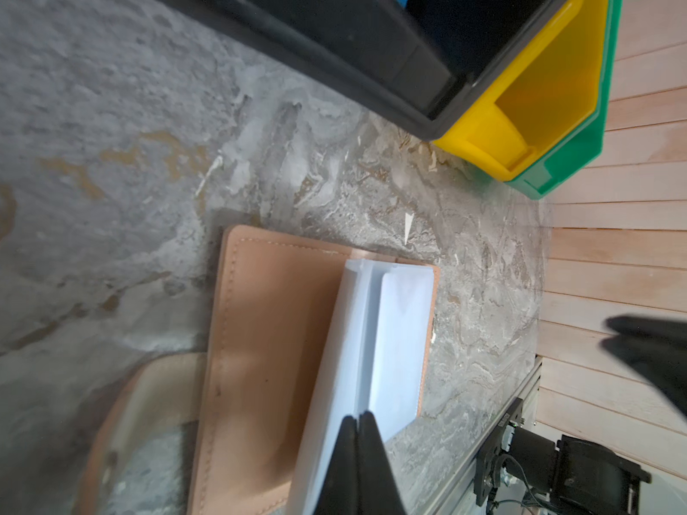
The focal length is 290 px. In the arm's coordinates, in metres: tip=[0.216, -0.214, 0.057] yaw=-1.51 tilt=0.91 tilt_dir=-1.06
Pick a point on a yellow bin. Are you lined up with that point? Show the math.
Yellow bin: at (533, 122)
Where the gripper would land if it went straight down: (291, 387)
Gap right in the image ≈ 0.180 m
Gap up in the image ≈ 0.129 m
Image right, in the arm's axes = (cos(yaw), sin(yaw)) = (cos(-1.51), sin(-1.51)) = (0.061, -0.998)
Image up, in the arm's axes = (-sin(yaw), cos(yaw)) = (0.998, 0.061)
Move = gap right × image right + gap up × image up = 0.180 × (0.061, -0.998) + 0.129 × (0.998, 0.061) = (0.140, -0.172) m
Target = tip + move = (0.216, -0.214) + (0.140, -0.172) = (0.356, -0.386) m
Length of the move = √(0.140² + (-0.172)²) = 0.222 m
Lined up (within 0.02 m)? 0.222 ≥ 0.02, so no
